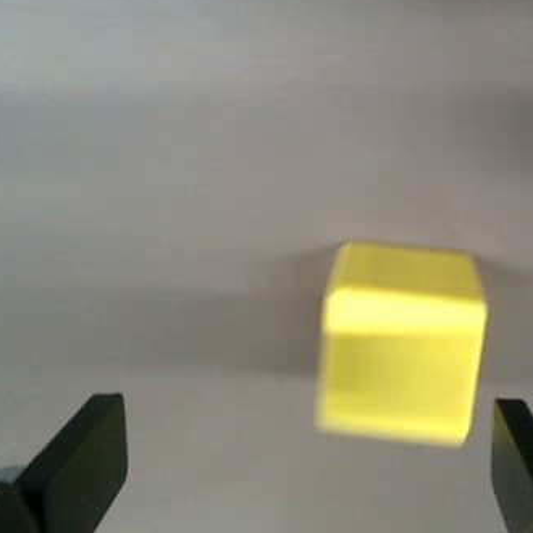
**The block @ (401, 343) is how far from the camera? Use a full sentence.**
The block @ (401, 343) has a depth from the camera of 7.9 inches.

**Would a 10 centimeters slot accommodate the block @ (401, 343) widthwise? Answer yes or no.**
yes

